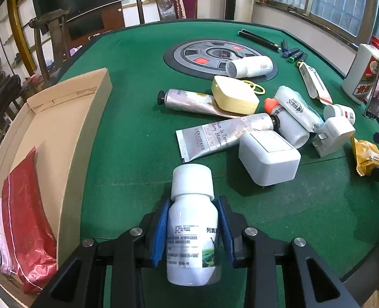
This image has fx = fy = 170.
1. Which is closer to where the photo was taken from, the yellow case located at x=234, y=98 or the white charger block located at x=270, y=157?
The white charger block.
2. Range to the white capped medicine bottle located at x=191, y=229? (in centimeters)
8.8cm.
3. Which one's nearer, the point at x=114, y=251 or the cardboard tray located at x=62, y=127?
The point at x=114, y=251.
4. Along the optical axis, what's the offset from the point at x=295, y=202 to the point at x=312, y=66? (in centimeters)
17.8cm.
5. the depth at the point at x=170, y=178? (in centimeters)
14.2cm.
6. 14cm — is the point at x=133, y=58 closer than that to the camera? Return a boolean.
False
